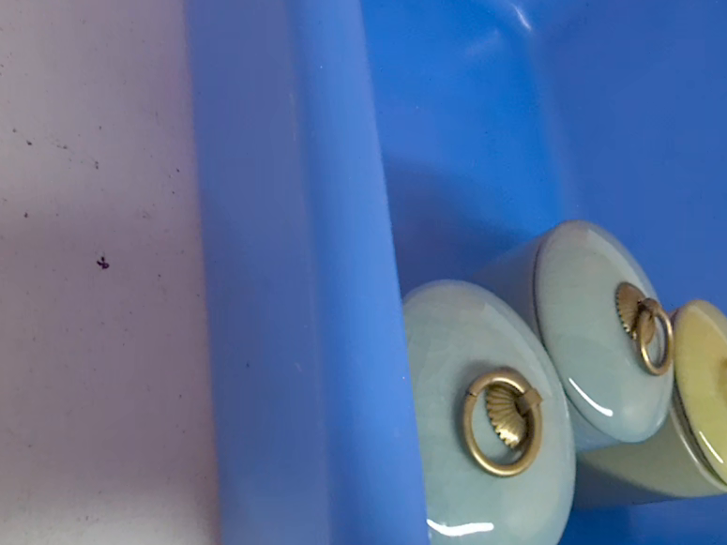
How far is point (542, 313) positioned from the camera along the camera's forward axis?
20.8cm

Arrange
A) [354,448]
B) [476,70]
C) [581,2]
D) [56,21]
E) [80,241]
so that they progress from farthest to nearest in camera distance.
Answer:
[581,2] → [476,70] → [56,21] → [80,241] → [354,448]

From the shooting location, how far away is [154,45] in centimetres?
26.2

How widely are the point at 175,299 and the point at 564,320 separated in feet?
0.444

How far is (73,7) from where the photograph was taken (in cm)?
24.7

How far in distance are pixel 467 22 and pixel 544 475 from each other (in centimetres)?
31.0

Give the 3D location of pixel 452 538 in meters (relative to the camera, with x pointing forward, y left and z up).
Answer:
(0.146, -0.022, -0.061)

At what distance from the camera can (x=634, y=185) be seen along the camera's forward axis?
0.379 meters

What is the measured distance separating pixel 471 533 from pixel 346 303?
7.2cm

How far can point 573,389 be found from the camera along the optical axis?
0.205 m

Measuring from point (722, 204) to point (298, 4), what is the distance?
290 mm

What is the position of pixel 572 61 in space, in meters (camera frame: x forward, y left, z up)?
(0.426, -0.137, 0.126)

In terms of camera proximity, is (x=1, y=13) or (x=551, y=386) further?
(x=1, y=13)

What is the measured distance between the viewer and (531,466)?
0.528 ft

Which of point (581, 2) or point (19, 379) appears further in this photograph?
point (581, 2)

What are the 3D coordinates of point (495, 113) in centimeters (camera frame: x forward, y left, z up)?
(39.4, -8.1, 8.7)

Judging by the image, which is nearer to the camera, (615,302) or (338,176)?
(338,176)

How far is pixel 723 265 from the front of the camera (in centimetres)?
33.2

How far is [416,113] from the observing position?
0.348m

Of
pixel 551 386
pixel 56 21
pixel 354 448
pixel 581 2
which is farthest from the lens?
pixel 581 2

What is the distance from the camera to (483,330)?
6.83 inches

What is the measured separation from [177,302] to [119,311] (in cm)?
2.1

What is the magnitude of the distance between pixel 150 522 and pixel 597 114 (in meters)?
0.344
